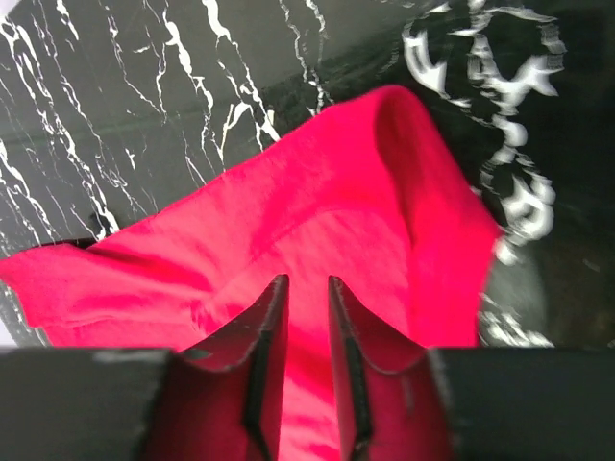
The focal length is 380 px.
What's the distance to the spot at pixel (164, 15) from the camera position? 214 millimeters
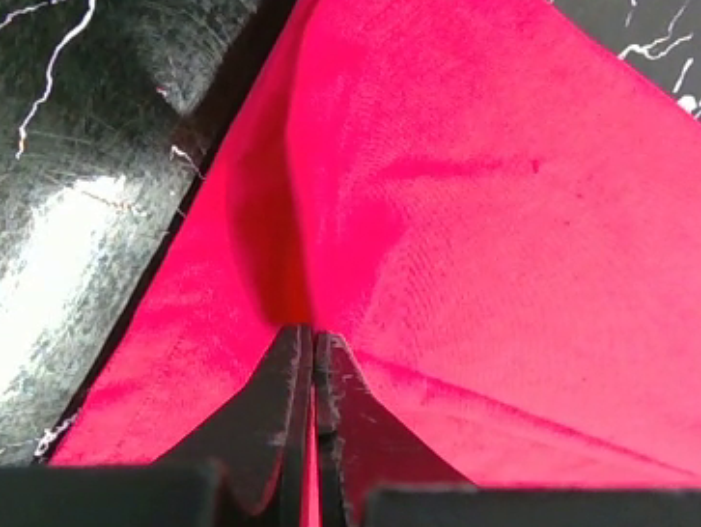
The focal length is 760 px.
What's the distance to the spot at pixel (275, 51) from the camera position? 181 millimeters
